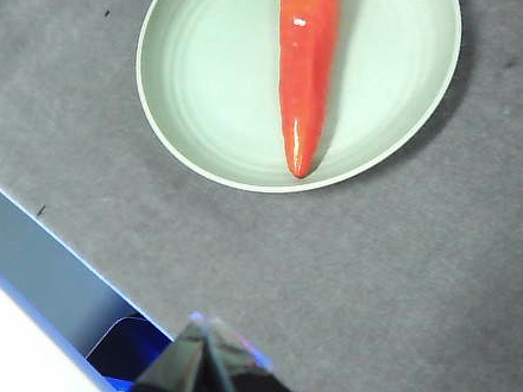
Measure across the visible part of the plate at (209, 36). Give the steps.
Actual span: about 19.6 cm
Opposite edges: (137, 69), (453, 69)
Span in pixels = 453 - 137 = 316 px
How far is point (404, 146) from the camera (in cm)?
32.4
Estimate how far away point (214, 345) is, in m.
0.114
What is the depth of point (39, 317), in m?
0.363
